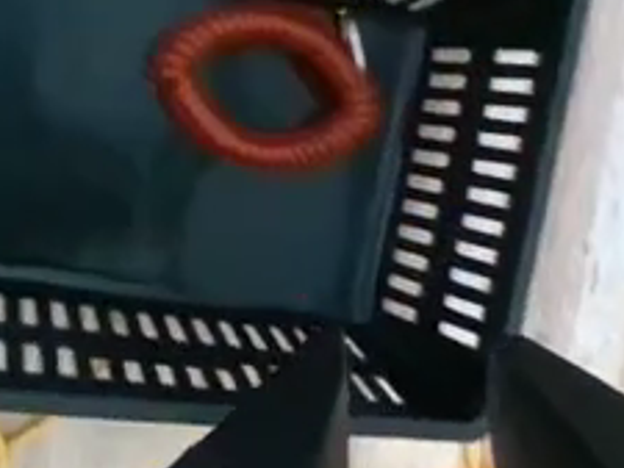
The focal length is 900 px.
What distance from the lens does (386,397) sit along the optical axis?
8.36 inches

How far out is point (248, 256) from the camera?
0.236 metres

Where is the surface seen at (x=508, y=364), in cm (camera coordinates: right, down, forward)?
(2.1, 1.4, 9.6)

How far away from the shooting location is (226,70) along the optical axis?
227 millimetres

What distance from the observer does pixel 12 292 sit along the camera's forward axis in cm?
21.0

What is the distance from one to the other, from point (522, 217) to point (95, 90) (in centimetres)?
10.6

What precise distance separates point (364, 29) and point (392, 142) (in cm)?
3.1

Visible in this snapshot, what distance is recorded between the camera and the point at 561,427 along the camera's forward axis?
0.080 metres

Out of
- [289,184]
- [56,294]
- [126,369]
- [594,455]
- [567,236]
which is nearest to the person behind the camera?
[594,455]

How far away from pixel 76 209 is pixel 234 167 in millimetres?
41

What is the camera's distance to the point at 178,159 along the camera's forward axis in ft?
0.744

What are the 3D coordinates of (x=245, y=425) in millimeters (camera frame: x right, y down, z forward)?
(-6, 17, 80)

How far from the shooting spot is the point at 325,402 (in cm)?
8.5

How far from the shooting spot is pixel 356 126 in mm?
230

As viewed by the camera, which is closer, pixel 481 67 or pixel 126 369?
pixel 126 369

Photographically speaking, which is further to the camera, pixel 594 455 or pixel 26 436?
pixel 26 436

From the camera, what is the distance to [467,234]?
0.222m

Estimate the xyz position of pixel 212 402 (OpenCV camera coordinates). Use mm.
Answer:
(-20, 35, 187)

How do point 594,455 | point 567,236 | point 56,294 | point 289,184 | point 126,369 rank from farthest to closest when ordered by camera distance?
point 567,236 → point 289,184 → point 56,294 → point 126,369 → point 594,455

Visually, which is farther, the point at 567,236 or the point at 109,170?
the point at 567,236

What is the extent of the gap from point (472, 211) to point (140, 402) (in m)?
0.094

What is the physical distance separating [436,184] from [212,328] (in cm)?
6.9

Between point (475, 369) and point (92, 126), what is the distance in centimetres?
10.9
